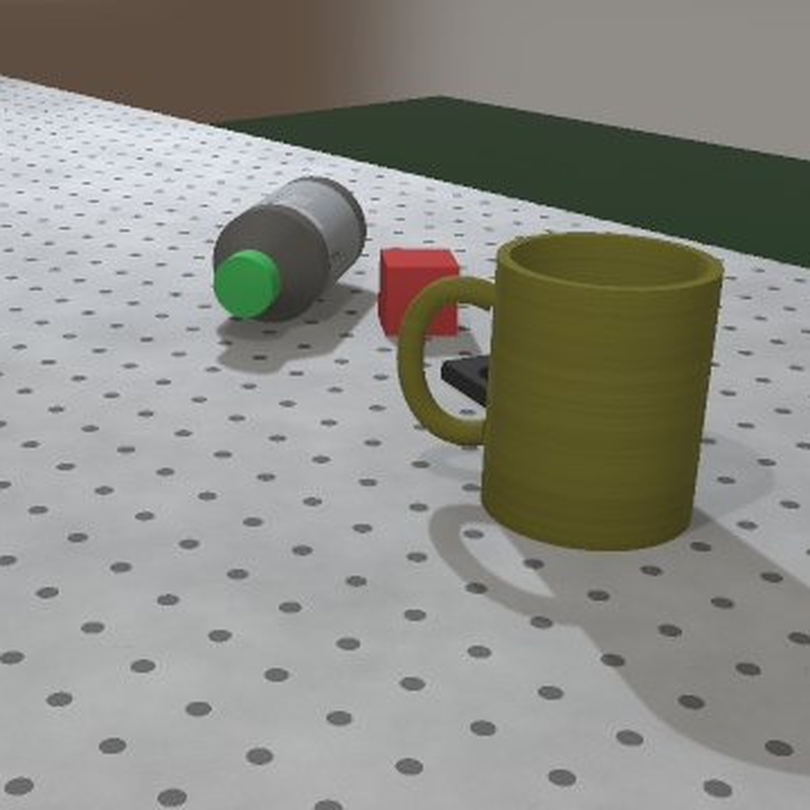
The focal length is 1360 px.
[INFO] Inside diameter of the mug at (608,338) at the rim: 6.7 centimetres
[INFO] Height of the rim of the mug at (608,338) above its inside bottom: 9.0 centimetres
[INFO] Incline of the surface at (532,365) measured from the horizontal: 90°
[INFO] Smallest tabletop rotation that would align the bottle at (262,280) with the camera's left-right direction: 77°
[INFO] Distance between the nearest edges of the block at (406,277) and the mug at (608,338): 15.7 centimetres
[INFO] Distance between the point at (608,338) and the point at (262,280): 24.3 centimetres
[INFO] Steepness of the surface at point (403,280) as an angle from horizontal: 88°
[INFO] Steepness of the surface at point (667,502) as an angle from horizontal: 90°
